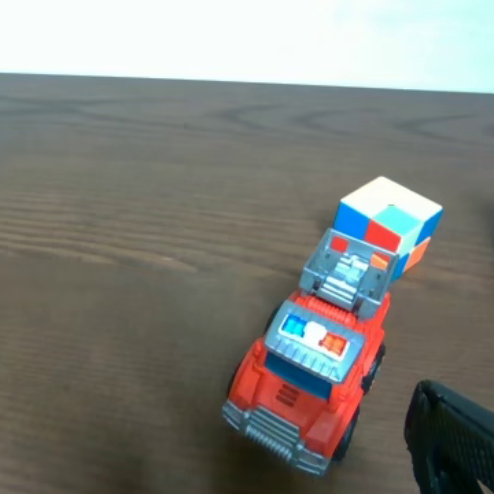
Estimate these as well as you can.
Query: Would a 0.4 m advance of the TCP along its approach vector fall short of the multicoloured cube at pixel (x=386, y=214)? Reply YES or NO.
Result: NO.
Query: In order to align with the multicoloured cube at pixel (x=386, y=214), should the arm translate left or right? Reply in plain English.
Result: The multicoloured cube at pixel (x=386, y=214) lies to the gripper's right.
